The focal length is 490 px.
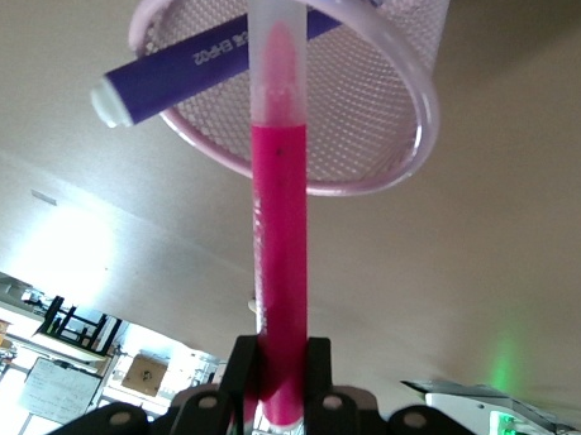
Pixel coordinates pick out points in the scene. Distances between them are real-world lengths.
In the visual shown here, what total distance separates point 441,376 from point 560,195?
54.3 centimetres

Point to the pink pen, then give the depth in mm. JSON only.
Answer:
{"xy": [280, 263], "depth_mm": 133}

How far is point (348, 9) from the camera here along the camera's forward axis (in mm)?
98

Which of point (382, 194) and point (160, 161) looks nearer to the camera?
point (382, 194)

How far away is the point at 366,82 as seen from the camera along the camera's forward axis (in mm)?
157

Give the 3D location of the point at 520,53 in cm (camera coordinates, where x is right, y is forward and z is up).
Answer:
(9.8, 19.8, 7.0)

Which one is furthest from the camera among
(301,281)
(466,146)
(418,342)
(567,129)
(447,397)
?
(447,397)

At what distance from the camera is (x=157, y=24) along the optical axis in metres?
0.13

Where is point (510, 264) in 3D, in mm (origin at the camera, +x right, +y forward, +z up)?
(168, 367, -36)

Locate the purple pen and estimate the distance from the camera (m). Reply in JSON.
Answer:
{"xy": [208, 52], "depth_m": 0.125}

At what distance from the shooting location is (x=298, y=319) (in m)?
0.14

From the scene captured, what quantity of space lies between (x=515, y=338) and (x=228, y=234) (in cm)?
31.9

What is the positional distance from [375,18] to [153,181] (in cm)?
36.9

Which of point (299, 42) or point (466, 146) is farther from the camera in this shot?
point (466, 146)

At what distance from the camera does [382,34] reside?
0.10 metres

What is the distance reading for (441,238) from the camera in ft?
1.20

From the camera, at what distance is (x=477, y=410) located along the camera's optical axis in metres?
0.84

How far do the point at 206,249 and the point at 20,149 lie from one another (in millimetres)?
210

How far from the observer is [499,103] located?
0.23m
